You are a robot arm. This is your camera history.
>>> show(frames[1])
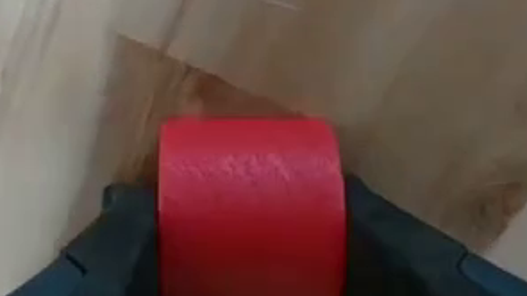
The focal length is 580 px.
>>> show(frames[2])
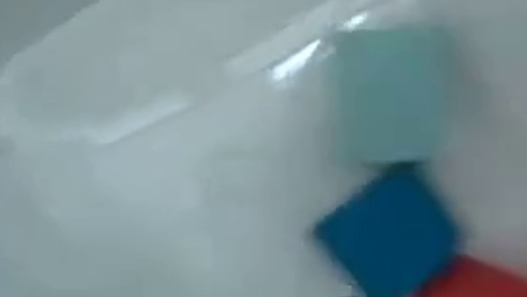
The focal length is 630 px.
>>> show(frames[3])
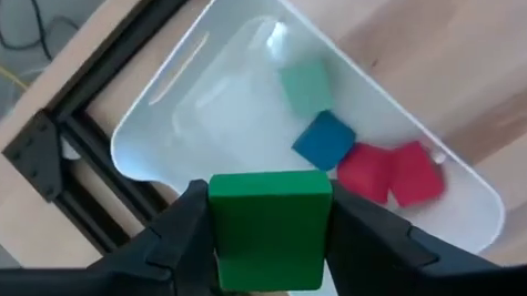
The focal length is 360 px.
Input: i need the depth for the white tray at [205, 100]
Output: 0.279 m from the camera.
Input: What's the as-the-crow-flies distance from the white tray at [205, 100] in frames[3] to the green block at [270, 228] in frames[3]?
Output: That's roughly 0.202 m.
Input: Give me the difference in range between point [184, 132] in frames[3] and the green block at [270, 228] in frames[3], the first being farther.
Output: By about 0.197 m.
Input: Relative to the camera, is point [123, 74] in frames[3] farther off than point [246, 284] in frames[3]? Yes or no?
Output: Yes
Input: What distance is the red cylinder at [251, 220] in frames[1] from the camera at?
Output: That's 0.086 m.
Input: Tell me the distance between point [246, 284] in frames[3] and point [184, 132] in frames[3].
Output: ~0.202 m
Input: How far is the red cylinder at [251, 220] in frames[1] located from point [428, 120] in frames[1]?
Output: It comes to 0.041 m.
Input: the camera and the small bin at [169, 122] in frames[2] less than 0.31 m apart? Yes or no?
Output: Yes
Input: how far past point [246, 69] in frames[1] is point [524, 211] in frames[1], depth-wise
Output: About 0.023 m.
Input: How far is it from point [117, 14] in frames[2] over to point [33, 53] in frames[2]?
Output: About 0.025 m.
